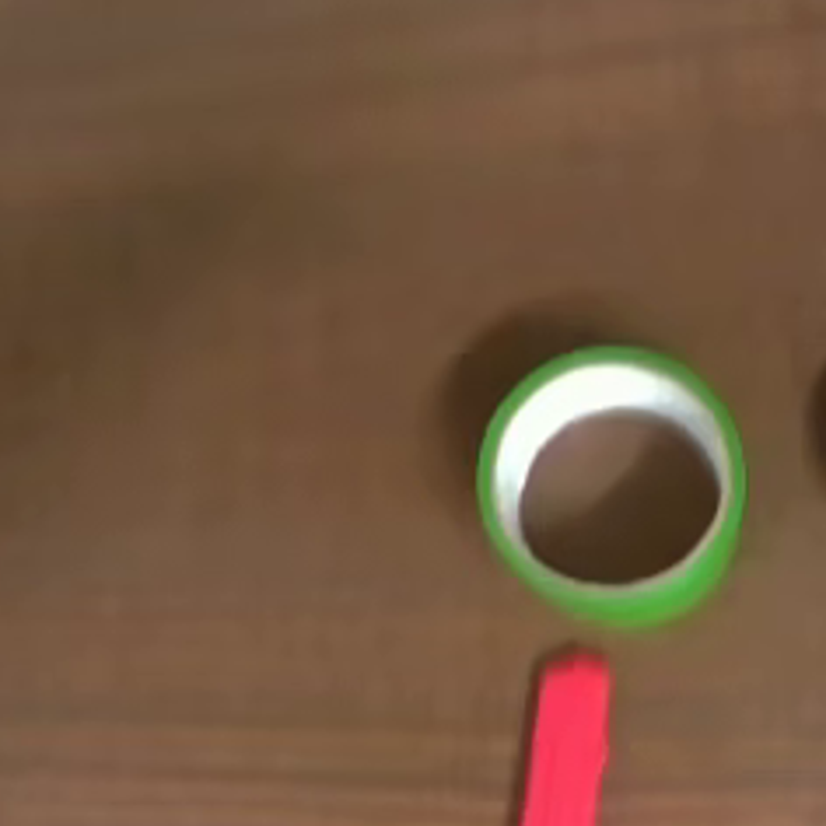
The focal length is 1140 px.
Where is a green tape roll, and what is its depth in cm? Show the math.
Location: (607, 379)
Edge pixels: (579, 618), (646, 350)
Span in pixels = √((646 - 579)² + (618 - 350)²) = 276 px
Real span ≈ 9.3 cm
Distance from the camera = focal length · real span / span in pixels = 1140 · 9.3 / 276 = 38.4 cm
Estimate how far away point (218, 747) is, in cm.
41.8
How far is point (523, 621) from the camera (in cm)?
41.7
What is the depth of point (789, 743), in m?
0.387
